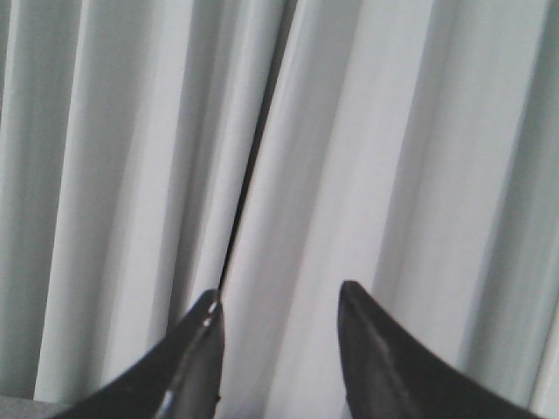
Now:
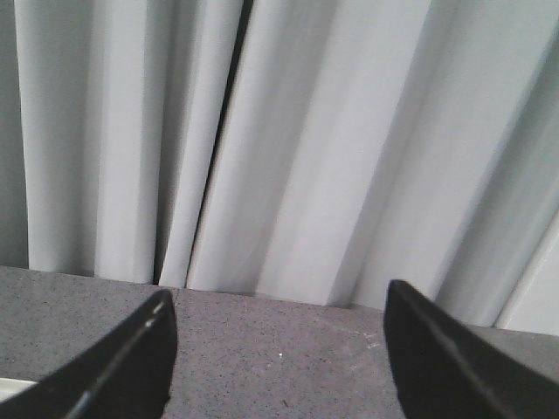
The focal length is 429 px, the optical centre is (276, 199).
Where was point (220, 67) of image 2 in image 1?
[231, 197]
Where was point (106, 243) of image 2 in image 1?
[113, 370]
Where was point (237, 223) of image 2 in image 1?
[243, 344]
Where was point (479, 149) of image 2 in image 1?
[466, 265]
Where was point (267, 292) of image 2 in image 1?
out of view
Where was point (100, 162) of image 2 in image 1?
[117, 286]
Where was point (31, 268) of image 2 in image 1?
[36, 399]
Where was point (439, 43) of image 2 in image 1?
[415, 175]
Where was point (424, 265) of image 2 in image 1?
hidden
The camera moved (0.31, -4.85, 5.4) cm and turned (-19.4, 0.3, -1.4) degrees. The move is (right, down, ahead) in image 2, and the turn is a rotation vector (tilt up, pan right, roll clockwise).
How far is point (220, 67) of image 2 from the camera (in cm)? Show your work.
In image 1: (231, 197)
Lens distortion: small
Corrected for the turn = (231, 197) rotated by (19.4, -0.3, 1.4) degrees = (228, 44)
Shift in y = 44 - 67 = -23 px
Pixels from centre = 44 - 199 = -155 px
Depth = (focal length × move down - pixels from centre × move ahead) / shift = (429 × (-4.85) - (-155) × 5.4) / (-23) = (-2080.65 - (-837)) / (-23) = -1243.65 / (-23) = 54.1 cm
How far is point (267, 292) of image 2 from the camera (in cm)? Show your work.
In image 1: out of view, so can't triangulate
Depth ≈ 73.8 cm
